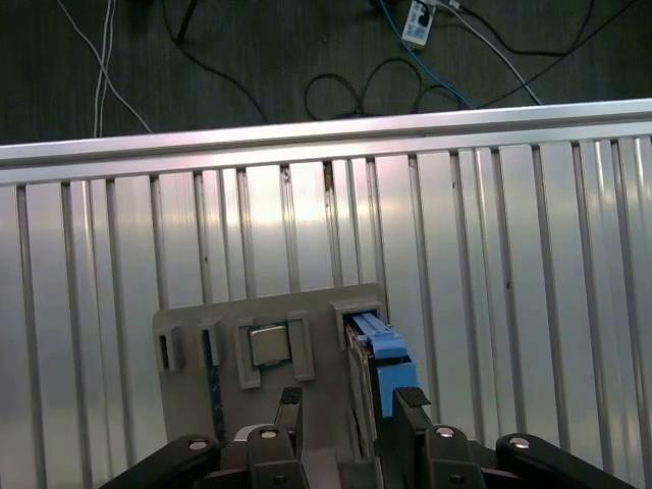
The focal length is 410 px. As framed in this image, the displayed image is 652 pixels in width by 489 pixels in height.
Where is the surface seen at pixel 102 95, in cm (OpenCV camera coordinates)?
(-66.4, -46.2, 120.1)

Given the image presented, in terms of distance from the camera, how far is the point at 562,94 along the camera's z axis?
1264 mm

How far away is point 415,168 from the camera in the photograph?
1.262 feet

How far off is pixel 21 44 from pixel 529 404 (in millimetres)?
1565

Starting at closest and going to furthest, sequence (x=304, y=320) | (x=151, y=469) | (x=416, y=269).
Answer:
(x=151, y=469), (x=304, y=320), (x=416, y=269)

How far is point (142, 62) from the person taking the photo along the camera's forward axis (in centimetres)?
120.6

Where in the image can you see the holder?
(195, 317)

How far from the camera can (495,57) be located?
125.4 cm

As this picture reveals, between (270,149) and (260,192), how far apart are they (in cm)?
4.3

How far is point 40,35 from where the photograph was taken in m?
1.199

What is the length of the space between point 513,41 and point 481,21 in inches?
4.72

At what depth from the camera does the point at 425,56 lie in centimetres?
124.1

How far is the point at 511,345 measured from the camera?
14.94 inches

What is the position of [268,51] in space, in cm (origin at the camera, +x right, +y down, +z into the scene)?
(-16.7, -59.9, 121.8)

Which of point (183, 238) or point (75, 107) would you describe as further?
point (75, 107)

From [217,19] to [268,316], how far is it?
46.20 inches

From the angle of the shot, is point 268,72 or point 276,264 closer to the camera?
point 276,264

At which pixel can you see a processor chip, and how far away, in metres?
[267,347], 0.351 metres

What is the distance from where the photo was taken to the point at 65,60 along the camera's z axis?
1.200 m
